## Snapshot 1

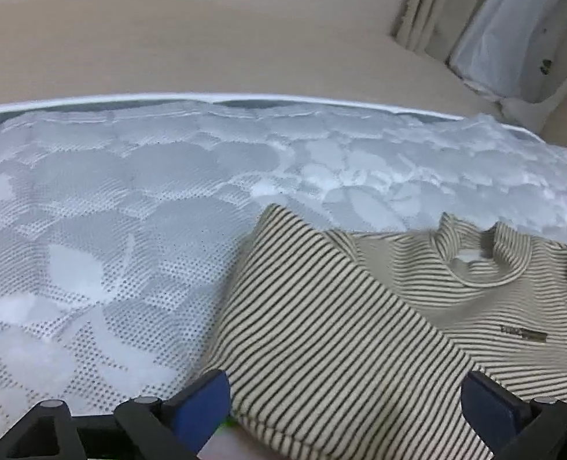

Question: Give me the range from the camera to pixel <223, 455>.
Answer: 0.165 m

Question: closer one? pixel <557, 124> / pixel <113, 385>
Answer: pixel <113, 385>

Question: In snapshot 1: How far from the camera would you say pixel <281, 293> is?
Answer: 0.208 m

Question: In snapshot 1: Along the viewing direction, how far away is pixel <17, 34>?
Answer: 0.695 m

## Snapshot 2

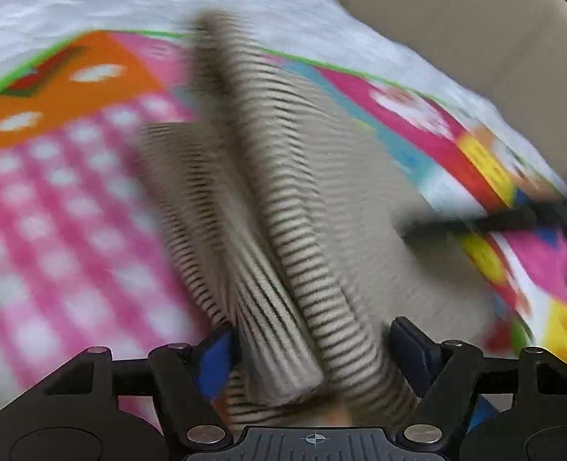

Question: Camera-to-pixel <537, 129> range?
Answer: 0.658 m

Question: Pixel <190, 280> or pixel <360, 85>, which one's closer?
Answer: pixel <190, 280>

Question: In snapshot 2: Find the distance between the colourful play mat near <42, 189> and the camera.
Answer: 0.173 m

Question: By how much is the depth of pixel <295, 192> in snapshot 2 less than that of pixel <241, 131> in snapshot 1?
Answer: 0.251 m

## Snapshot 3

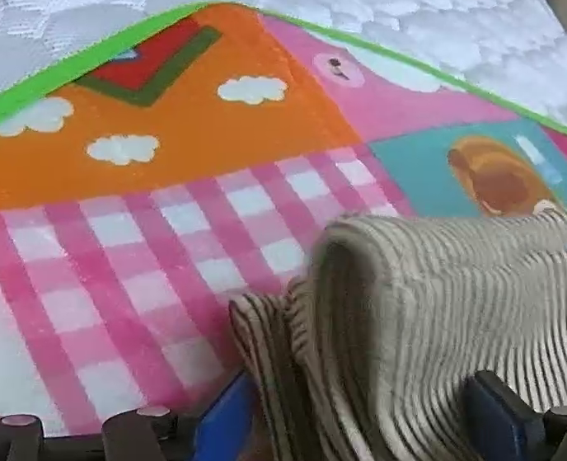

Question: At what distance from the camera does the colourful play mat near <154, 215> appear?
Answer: 0.215 m

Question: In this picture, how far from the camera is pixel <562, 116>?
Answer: 0.476 m

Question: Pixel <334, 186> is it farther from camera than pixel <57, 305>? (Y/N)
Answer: Y

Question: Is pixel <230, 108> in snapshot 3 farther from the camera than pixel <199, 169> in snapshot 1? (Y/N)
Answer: N

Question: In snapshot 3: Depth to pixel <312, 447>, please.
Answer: 0.153 m

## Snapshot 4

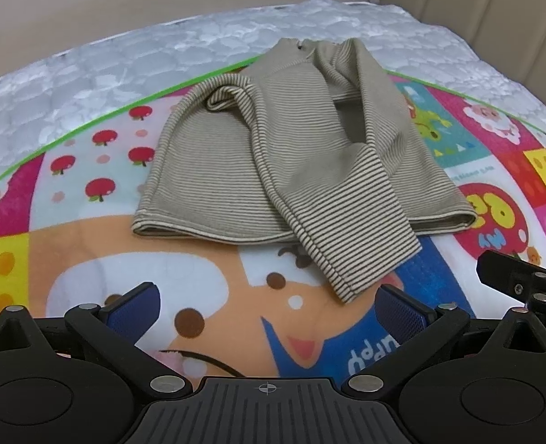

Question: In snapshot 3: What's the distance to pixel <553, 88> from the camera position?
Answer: 0.507 m

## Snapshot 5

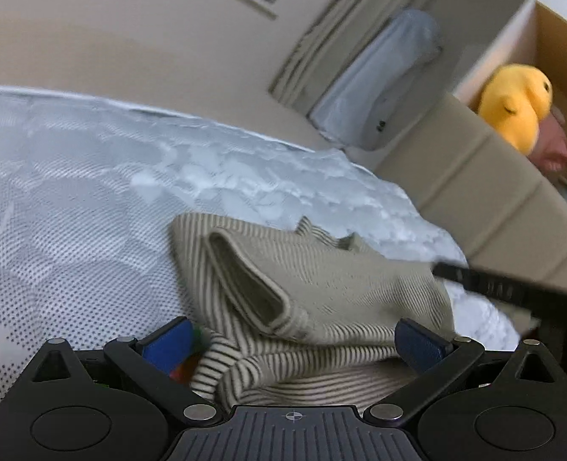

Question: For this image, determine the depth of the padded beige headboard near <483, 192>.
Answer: 0.684 m

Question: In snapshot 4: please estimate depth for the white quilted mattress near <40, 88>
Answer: 0.412 m

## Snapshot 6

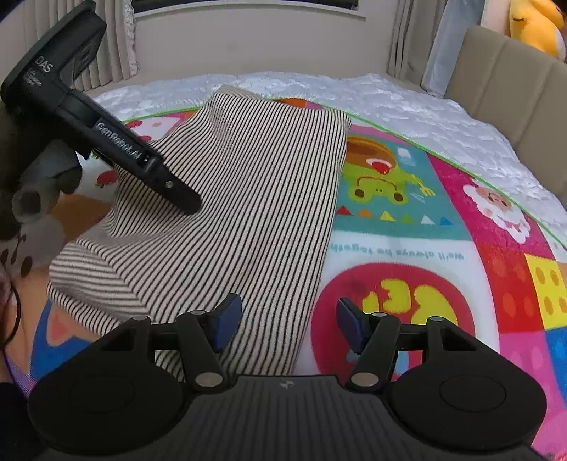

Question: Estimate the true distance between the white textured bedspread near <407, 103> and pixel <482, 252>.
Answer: 0.450 m

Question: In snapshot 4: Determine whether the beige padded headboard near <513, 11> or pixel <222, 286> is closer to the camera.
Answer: pixel <222, 286>

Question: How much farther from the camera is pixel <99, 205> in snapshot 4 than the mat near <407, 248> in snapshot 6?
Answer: 0.058 m

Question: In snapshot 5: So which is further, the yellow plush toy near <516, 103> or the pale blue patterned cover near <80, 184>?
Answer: the yellow plush toy

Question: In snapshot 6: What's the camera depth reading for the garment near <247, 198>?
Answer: 0.204 m

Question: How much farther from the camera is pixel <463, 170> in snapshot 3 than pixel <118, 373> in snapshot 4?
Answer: 0.251 m

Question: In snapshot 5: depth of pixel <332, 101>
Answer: 1.380 m

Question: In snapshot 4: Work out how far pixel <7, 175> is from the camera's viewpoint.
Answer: 0.278 m

